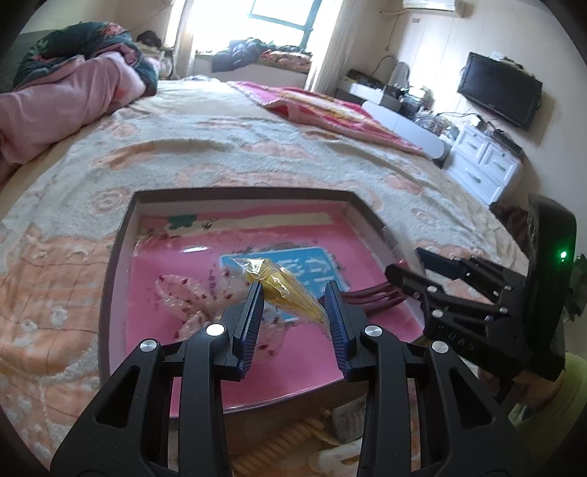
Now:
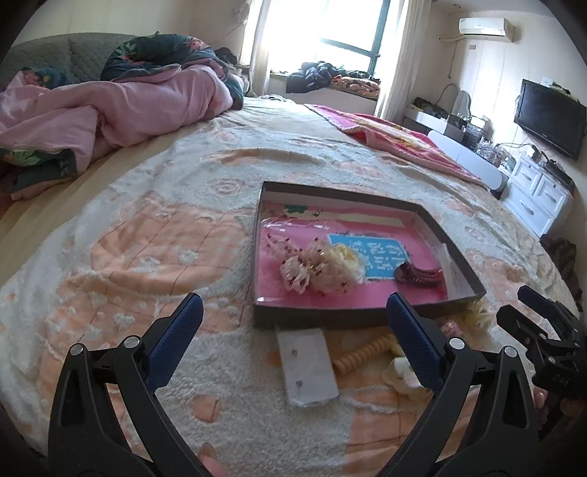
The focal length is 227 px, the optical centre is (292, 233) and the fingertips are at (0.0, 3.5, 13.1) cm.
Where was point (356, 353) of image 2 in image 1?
[266, 448]
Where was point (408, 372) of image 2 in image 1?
[339, 469]
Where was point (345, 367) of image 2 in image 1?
[251, 471]
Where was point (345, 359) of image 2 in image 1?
[253, 457]
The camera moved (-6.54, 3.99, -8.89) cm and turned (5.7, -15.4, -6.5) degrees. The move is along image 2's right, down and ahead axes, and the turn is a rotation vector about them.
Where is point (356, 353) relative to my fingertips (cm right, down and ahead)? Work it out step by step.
Same point in image 1: (266, 448)
Lens distortion: too large to triangulate
Depth by eye ≈ 16.8 cm
Right of the camera ≈ 5.4 cm
Down from the camera ≈ 10.1 cm
From the fingertips = (right, down, depth) - fingertips = (5.4, 10.1, 16.8) - (0.0, 3.5, 13.1) = (5.4, 6.6, 3.7) cm
Is that point where the fingertips would close? no
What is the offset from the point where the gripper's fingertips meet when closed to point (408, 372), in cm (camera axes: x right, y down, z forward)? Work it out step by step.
Same point in image 1: (339, 469)
Lens distortion: too large to triangulate
Depth by eye ≈ 14.4 cm
Right of the camera ≈ 9.6 cm
Down from the camera ≈ 11.5 cm
From the fingertips = (right, down, depth) - fingertips = (9.6, 11.5, 14.4) - (0.0, 3.5, 13.1) = (9.6, 8.0, 1.3) cm
Is that point where the fingertips would close? no
